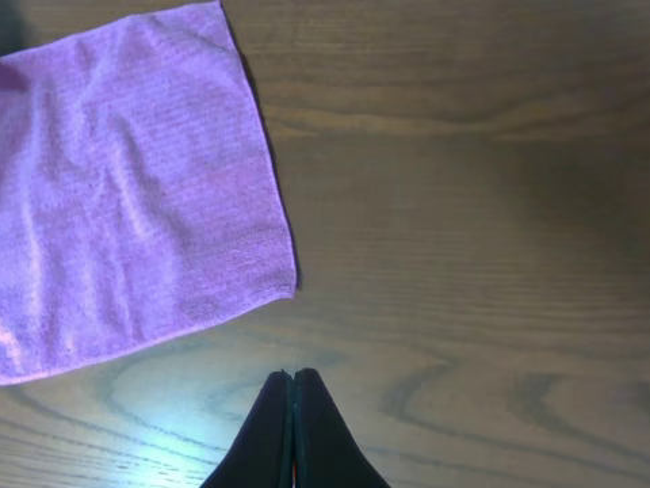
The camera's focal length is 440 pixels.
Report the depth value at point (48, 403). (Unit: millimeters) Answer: 348 mm
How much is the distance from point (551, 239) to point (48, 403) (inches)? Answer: 16.8 in
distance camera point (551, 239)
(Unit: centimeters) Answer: 34.8 cm
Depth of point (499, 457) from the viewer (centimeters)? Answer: 32.4 cm
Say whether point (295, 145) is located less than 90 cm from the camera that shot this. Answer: Yep
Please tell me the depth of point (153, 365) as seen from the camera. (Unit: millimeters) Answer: 348 mm
